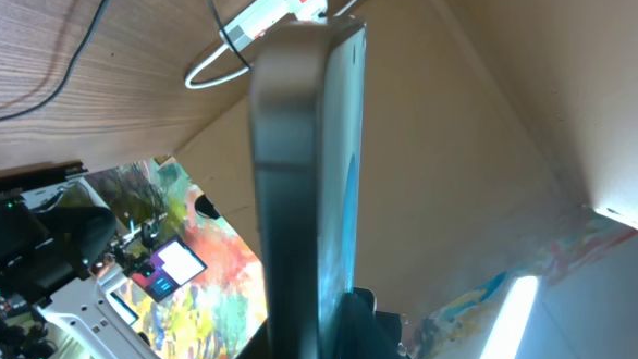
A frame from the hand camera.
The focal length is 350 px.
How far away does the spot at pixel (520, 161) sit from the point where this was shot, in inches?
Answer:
approx. 33.4 inches
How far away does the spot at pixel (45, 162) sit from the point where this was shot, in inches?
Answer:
approx. 19.3 inches
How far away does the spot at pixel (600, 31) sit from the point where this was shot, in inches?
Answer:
approx. 18.8 inches
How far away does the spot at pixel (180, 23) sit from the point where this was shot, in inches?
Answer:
approx. 15.8 inches
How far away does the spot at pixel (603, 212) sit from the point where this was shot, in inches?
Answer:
approx. 30.7 inches
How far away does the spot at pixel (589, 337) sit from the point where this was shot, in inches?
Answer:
approx. 68.0 inches
